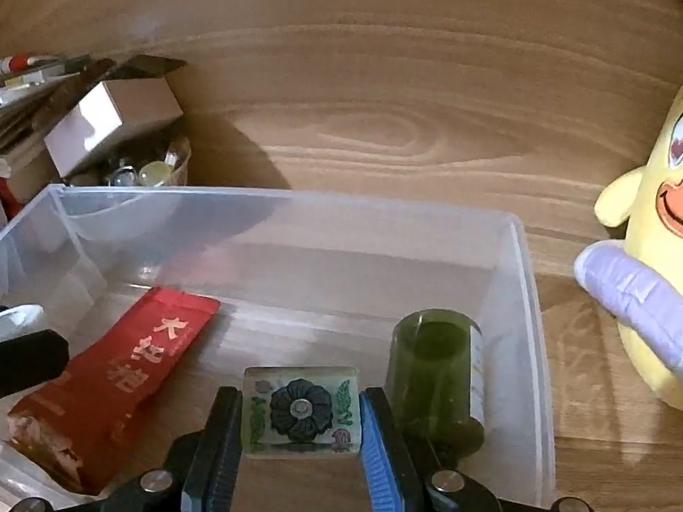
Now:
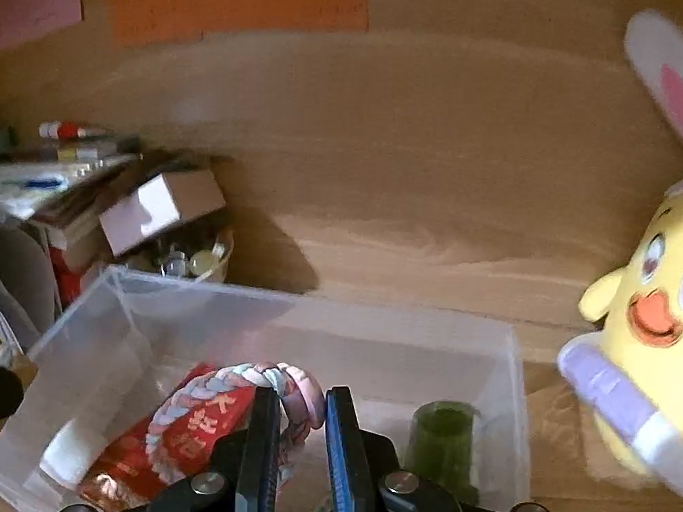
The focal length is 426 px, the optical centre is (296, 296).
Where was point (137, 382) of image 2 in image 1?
[86, 316]
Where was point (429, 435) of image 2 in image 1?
[414, 358]
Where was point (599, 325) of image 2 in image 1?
[620, 231]
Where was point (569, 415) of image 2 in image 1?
[589, 337]
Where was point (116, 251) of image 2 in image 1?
[62, 173]
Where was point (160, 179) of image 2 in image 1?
[101, 86]
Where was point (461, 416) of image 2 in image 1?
[456, 331]
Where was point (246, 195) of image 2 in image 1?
[204, 102]
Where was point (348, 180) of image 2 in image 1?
[314, 71]
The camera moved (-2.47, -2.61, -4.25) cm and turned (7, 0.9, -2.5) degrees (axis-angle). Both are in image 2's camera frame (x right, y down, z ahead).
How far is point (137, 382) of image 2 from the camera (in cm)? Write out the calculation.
Same point in image 1: (86, 316)
Lens distortion: too large to triangulate
Depth by eye ~ 28.8 cm
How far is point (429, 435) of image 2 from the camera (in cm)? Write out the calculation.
Same point in image 1: (414, 358)
Lens distortion: too large to triangulate
Depth by eye ~ 20.4 cm
